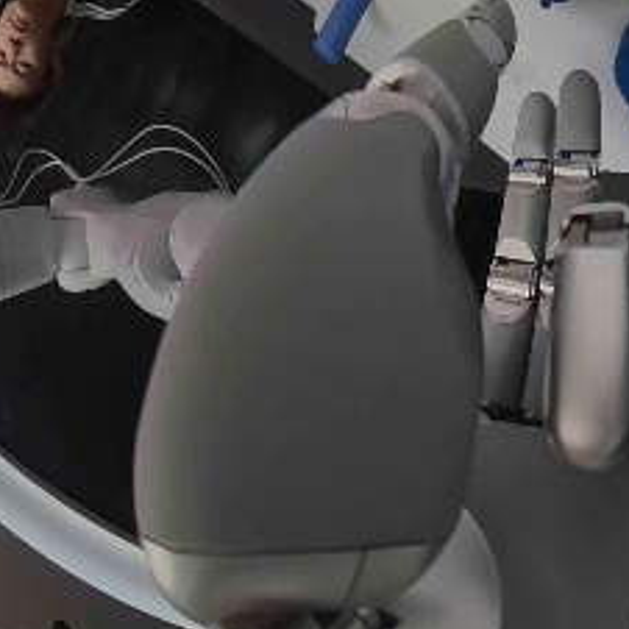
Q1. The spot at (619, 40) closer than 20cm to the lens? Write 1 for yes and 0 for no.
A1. 1

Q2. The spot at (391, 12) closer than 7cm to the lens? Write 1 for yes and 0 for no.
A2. 0

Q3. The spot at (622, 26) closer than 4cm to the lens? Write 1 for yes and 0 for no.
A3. 0

